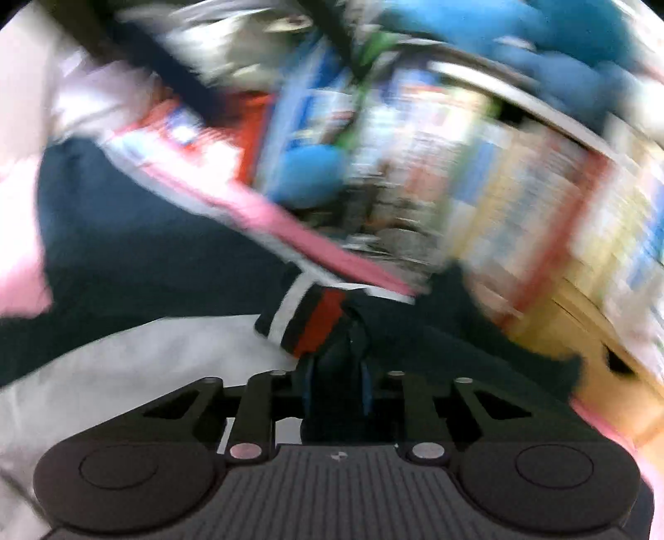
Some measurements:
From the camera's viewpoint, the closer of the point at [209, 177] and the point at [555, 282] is the point at [555, 282].
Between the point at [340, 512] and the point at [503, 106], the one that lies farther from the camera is the point at [503, 106].
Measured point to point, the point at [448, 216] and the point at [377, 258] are 3.5 inches apart.
